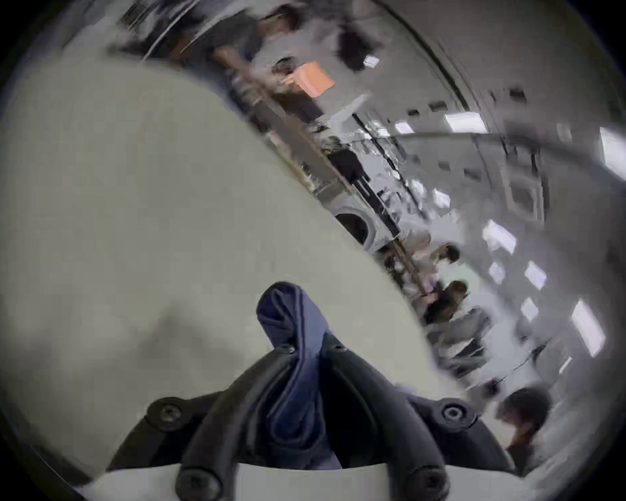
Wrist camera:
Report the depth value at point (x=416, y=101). Maybe 202.9 in.
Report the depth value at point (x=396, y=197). Maybe 59.0 in.
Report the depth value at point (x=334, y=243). Maybe 32.1 in.
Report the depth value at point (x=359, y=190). Maybe 51.9 in.
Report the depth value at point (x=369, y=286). Maybe 33.5 in.
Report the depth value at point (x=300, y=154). Maybe 45.5 in.
